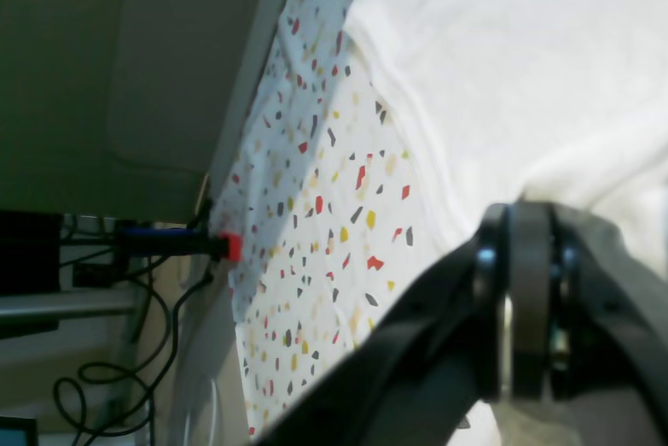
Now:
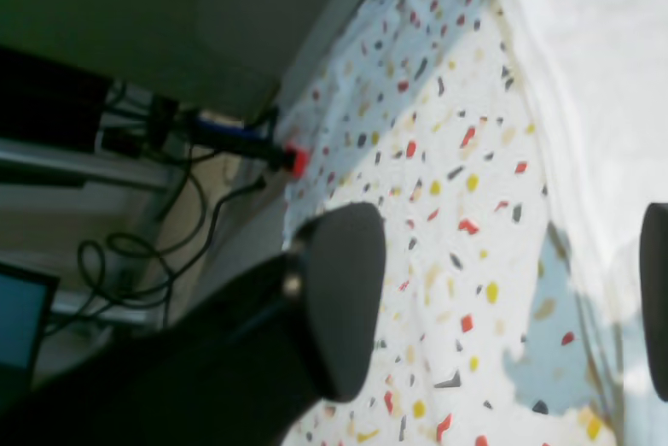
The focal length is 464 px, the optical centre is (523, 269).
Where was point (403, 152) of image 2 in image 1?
[314, 209]
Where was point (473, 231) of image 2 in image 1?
[379, 265]
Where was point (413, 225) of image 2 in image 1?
[332, 276]
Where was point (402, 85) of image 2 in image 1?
[302, 146]
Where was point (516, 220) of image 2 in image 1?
[410, 243]
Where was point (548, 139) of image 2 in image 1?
[416, 159]
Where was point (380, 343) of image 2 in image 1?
hidden
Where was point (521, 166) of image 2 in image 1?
[405, 190]
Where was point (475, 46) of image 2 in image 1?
[351, 90]
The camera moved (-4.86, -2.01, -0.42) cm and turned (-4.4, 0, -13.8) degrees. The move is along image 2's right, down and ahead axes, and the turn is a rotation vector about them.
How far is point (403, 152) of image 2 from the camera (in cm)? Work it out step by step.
Match in image 1: (314, 209)
Lens distortion: small
With the camera's turn undone = (314, 209) rotated by (4.4, 0, 13.8) degrees = (335, 123)
Shift in x = 335 − 403 = -68 px
Pixels from centre = 335 − 523 = -188 px
Depth = (focal length × move right − pixels from centre × move ahead) ÷ shift = (464 × (-4.86) − (-188) × (-0.42)) ÷ (-68) = (-2255.04 − 78.96) ÷ (-68) = -2334 ÷ (-68) = 34.3 cm
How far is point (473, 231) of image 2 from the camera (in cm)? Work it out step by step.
Match in image 1: (379, 265)
Lens distortion: small
With the camera's turn undone = (379, 265) rotated by (4.4, 0, 13.8) degrees = (388, 195)
Shift in x = 388 − 473 = -85 px
Pixels from centre = 388 − 523 = -135 px
Depth = (focal length × move right − pixels from centre × move ahead) ÷ shift = (464 × (-4.86) − (-135) × (-0.42)) ÷ (-85) = (-2255.04 − 56.7) ÷ (-85) = -2311.74 ÷ (-85) = 27.2 cm
